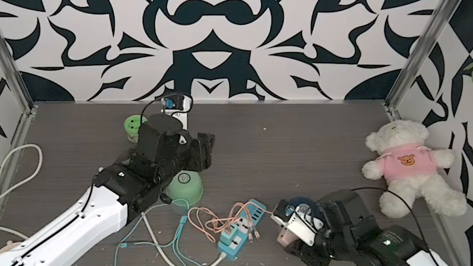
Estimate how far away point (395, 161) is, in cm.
100.5
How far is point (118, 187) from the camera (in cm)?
56.8
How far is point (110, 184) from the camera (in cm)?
57.3
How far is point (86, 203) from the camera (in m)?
0.523
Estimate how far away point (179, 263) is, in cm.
89.1
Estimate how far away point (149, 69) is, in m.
1.162
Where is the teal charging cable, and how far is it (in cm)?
(164, 223), 94.7 cm
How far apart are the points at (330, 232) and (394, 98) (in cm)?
73.6
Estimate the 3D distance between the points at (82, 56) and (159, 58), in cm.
22.4
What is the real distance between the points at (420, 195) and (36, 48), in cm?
109.5
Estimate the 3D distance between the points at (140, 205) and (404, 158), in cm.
75.1
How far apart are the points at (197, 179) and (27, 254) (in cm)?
51.2
